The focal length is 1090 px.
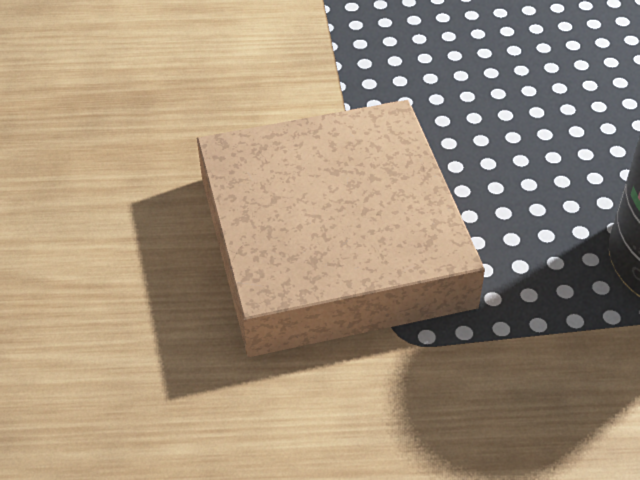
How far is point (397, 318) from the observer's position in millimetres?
501

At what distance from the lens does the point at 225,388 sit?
485 millimetres

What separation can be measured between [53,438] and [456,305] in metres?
0.189

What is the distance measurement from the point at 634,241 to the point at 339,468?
0.169m

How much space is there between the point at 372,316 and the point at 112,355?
120 millimetres

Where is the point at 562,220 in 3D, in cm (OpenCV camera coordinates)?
(12.1, -1.0, 54.7)

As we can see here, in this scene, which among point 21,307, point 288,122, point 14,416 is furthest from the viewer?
point 288,122

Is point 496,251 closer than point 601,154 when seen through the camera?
Yes

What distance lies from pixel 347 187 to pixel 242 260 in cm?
6.6

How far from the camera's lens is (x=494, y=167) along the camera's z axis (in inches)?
22.49

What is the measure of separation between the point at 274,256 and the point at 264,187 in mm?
43

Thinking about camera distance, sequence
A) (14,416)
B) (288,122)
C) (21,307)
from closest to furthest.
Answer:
(14,416), (21,307), (288,122)

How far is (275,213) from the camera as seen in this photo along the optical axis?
0.511 meters

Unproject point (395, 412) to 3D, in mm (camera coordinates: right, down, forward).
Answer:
(33, 75, 477)

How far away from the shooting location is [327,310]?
48.2 centimetres

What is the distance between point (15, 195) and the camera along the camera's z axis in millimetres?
562

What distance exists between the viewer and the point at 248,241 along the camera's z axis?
500 millimetres

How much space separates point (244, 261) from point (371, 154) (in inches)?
3.53

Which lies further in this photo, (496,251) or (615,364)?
(496,251)

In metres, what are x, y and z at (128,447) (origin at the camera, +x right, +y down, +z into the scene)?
(-0.082, 0.089, 0.467)

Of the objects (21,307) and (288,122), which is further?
(288,122)

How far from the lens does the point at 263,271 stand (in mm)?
488

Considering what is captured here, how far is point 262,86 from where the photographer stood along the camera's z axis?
0.614 m
